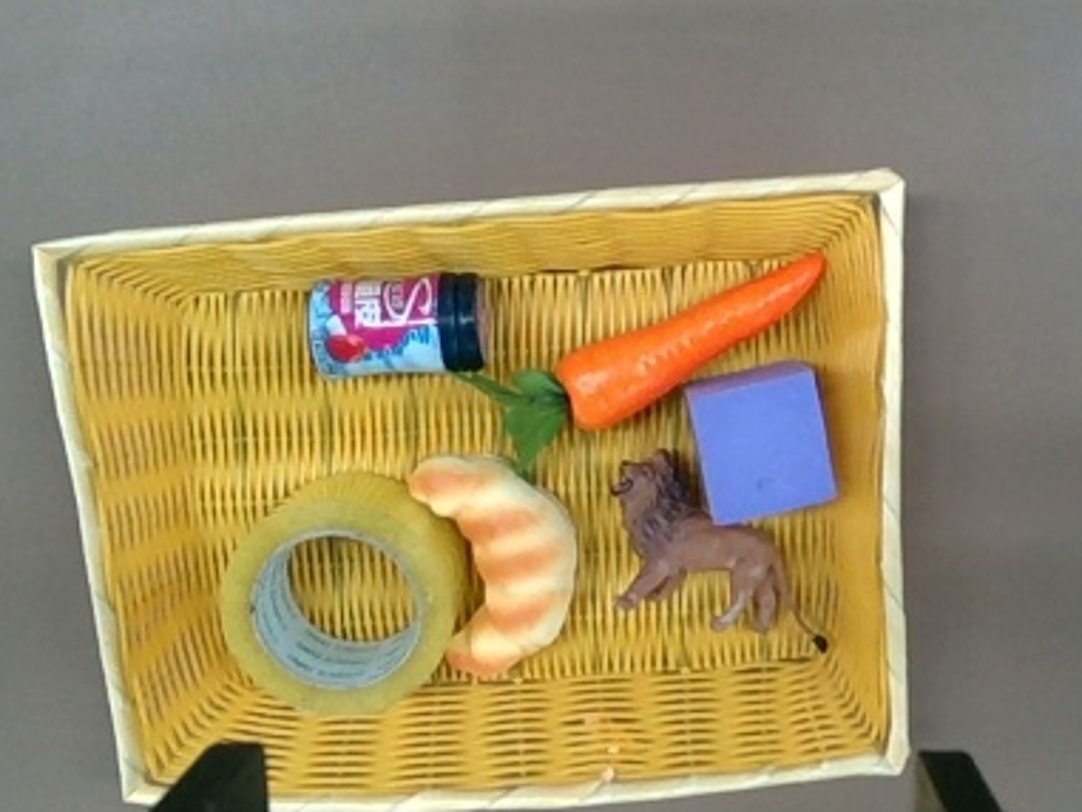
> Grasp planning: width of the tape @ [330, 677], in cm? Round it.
12 centimetres
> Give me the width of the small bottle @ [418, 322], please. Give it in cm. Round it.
4 centimetres
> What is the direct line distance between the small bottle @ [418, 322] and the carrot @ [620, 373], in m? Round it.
0.10 metres
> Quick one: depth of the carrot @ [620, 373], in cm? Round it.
53 centimetres
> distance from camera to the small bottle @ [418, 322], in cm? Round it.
51 centimetres
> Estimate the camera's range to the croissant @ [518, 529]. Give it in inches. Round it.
21 inches
